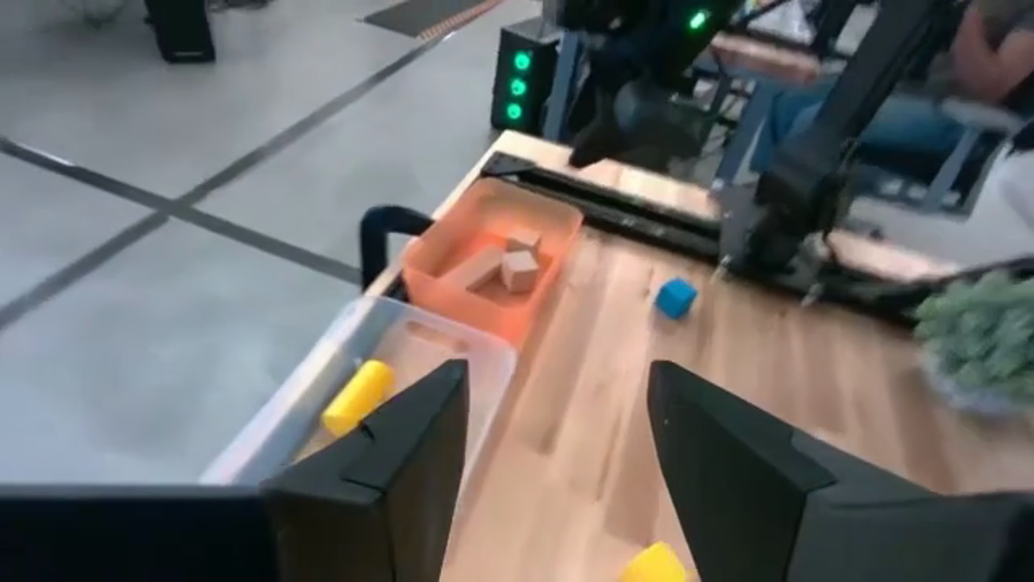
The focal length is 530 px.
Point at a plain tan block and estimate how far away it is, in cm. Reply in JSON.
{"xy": [475, 272], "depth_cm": 52.9}
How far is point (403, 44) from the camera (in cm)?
345.9
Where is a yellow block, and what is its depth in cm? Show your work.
Pixel: (361, 396)
Edges: (330, 433), (386, 365)
Apparent span = √((386 - 330)² + (433 - 365)²) = 88 px
Actual span ≈ 6.7 cm
Distance from the camera = focal length × actual span / apparent span = 530 × 6.7 / 88 = 40.4 cm
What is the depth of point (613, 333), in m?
0.55
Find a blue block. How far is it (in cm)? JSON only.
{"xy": [676, 296], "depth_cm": 56.5}
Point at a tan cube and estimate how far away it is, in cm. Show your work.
Pixel: (519, 261)
Edges: (520, 251), (520, 293)
Apparent span = 293 - 251 = 42 px
Actual span ≈ 4.4 cm
Distance from the camera = focal length × actual span / apparent span = 530 × 4.4 / 42 = 55.5 cm
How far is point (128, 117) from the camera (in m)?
2.35
